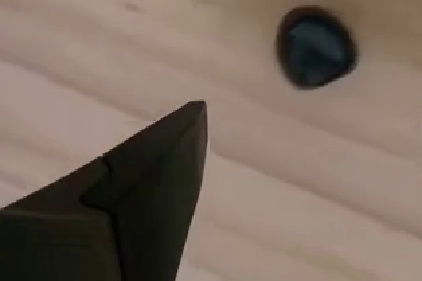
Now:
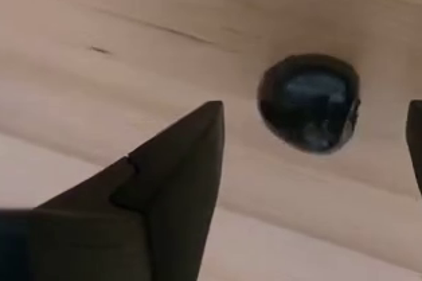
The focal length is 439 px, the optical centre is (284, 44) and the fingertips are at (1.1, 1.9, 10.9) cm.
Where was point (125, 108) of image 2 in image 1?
[151, 60]
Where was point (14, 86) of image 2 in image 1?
[60, 36]
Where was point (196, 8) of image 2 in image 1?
out of view
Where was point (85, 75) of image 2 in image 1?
[119, 29]
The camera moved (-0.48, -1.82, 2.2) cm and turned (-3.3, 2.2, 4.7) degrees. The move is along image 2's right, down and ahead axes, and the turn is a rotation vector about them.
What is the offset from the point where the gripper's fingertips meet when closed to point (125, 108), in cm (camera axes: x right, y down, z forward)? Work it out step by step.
Same point in image 1: (151, 60)
Lens distortion: small
With the camera's turn undone = (151, 60) rotated by (3.3, -2.2, -4.7) degrees = (133, 46)
Disparity in y = 46 - 108 = -62 px
Pixels from centre = 46 - 44 = 2 px
Depth = (focal length * move down - pixels from centre * move ahead) / disparity = (439 * (-1.82) - 2 * 2.2) / (-62) = (-798.98 - 4.4) / (-62) = -803.38 / (-62) = 13.0 cm
Right of the camera = (x - centre x) * depth / focal length = (125 - 284) * 13.0 / 439 = -4.7 cm
Down from the camera = (y - centre y) * depth / focal length = (108 - 44) * 13.0 / 439 = 1.9 cm
Offset = (right, down, depth) - fingertips = (-4.7, 1.9, 13.0) - (1.1, 1.9, 10.9) = (-5.8, 0.0, 2.1) cm
Between the fingers? no
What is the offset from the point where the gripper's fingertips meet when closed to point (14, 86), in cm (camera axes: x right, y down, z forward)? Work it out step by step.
Same point in image 1: (60, 36)
Lens distortion: small
With the camera's turn undone = (60, 36) rotated by (3.3, -2.2, -4.7) degrees = (37, 30)
Disparity in y = 30 - 86 = -56 px
Pixels from centre = 30 - 44 = -14 px
Depth = (focal length * move down - pixels from centre * move ahead) / disparity = (439 * (-1.82) - (-14) * 2.2) / (-56) = (-798.98 - (-30.8)) / (-56) = -768.18 / (-56) = 13.7 cm
Right of the camera = (x - centre x) * depth / focal length = (14 - 284) * 13.7 / 439 = -8.4 cm
Down from the camera = (y - centre y) * depth / focal length = (86 - 44) * 13.7 / 439 = 1.3 cm
Offset = (right, down, depth) - fingertips = (-8.4, 1.3, 13.7) - (1.1, 1.9, 10.9) = (-9.5, -0.6, 2.8) cm
Between the fingers? no
